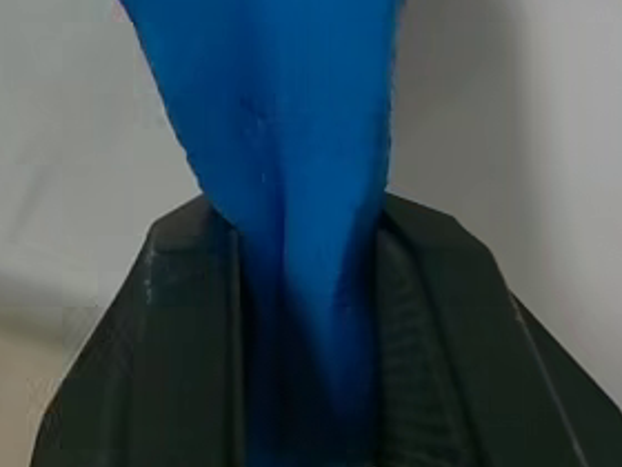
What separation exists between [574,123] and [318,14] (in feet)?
0.155

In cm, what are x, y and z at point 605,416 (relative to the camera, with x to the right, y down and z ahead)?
(2.1, 1.3, 7.0)

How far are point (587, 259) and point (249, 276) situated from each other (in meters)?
0.067

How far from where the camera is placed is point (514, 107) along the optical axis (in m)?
0.119

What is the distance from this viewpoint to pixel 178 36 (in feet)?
0.293

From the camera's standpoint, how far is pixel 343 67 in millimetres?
86

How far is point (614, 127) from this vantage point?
0.119 metres

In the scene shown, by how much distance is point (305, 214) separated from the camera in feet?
0.278

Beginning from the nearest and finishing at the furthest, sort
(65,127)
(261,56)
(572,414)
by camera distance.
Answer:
1. (572,414)
2. (261,56)
3. (65,127)

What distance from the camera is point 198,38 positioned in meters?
0.089

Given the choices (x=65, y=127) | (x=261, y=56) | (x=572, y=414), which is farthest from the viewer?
(x=65, y=127)

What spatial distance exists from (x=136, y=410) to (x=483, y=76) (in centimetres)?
7.1

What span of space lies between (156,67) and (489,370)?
0.146ft

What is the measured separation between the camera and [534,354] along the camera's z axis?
7.2cm

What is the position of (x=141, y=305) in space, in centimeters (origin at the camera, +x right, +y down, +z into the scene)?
(-1.4, 0.6, 7.2)

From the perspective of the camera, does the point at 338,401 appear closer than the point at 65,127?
Yes

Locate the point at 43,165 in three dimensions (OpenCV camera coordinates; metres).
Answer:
(-0.043, -0.011, 0.138)

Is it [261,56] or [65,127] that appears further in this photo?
[65,127]

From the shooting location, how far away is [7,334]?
0.535 ft

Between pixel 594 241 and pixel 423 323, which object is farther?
pixel 594 241

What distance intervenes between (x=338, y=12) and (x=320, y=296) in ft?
0.092

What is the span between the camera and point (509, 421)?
67 mm

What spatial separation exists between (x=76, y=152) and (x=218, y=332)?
7.5 centimetres
